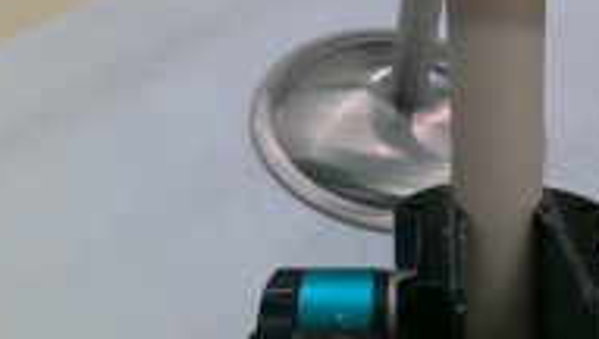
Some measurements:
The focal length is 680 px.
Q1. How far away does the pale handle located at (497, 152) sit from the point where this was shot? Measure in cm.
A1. roughly 8.3 cm

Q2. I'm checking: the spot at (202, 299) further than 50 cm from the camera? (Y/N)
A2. N

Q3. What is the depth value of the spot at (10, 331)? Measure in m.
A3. roughly 0.270 m

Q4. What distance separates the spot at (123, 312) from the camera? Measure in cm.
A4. roughly 27.4 cm

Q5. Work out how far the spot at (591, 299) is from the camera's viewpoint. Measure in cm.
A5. roughly 6.7 cm

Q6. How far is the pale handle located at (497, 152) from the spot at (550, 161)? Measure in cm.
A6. roughly 26.7 cm

